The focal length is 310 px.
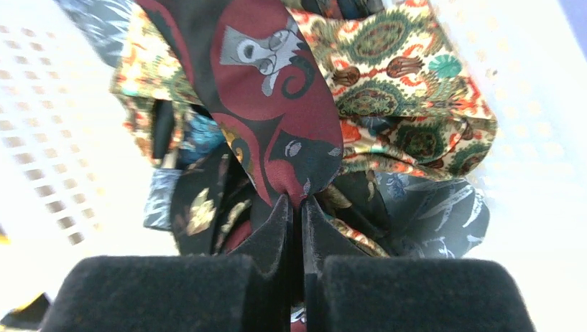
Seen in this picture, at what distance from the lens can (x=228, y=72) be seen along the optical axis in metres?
0.16

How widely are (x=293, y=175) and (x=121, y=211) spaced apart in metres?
0.13

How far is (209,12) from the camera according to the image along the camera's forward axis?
0.16 meters

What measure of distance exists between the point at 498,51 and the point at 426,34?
1.34 inches

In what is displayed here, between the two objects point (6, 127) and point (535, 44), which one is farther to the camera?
point (6, 127)

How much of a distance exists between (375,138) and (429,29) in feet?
0.20

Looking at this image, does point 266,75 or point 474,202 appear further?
point 474,202

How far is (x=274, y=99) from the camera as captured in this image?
0.15 metres

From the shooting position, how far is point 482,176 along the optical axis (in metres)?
0.18

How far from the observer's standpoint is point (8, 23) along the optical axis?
19.2 cm

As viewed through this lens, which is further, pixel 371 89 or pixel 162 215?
pixel 162 215

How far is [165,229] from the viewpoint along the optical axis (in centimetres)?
20.6

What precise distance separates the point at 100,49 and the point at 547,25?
271 millimetres

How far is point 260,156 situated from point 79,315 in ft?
0.40

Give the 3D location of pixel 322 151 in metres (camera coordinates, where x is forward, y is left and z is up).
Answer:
(0.147, -0.014, 0.007)

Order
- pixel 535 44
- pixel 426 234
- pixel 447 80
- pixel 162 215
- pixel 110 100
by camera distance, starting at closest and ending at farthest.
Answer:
pixel 535 44 < pixel 447 80 < pixel 426 234 < pixel 162 215 < pixel 110 100

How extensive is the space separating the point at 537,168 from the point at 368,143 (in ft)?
0.28

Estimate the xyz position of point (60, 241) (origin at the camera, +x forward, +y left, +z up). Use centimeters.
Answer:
(16.7, 12.4, -4.0)

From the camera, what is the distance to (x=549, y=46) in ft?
0.41

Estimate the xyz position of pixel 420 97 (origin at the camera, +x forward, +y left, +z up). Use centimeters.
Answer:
(15.5, -6.4, 3.5)

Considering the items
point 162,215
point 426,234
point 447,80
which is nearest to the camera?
point 447,80

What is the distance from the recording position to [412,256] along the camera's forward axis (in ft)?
0.57

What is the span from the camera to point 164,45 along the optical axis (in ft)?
0.59
